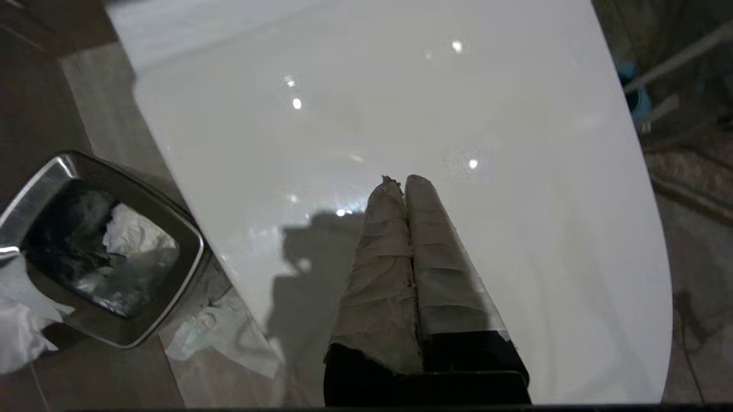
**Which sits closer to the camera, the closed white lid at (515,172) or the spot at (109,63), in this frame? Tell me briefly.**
The closed white lid at (515,172) is closer.

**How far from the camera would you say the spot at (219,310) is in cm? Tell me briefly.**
Estimated at 72.3 centimeters.

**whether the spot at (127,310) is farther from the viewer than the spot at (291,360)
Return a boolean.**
true

